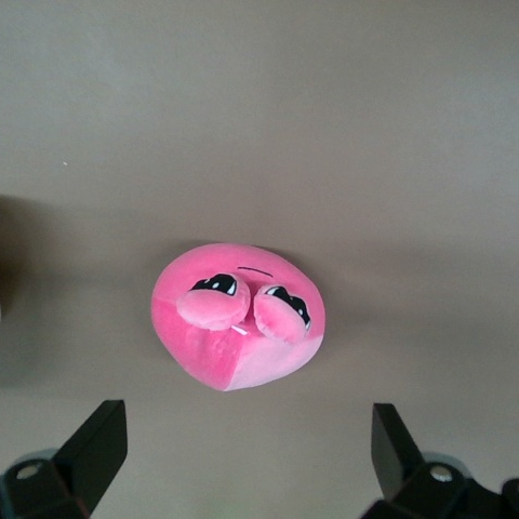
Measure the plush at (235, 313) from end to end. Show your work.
Physical size ≈ 15.8 cm
Endpoints: (168, 347), (307, 278)
Size in the image = √((307 − 168)² + (347 − 278)²) = 155 px
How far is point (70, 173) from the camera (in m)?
0.48
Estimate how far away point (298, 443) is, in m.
0.58
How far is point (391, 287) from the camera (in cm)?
51.9
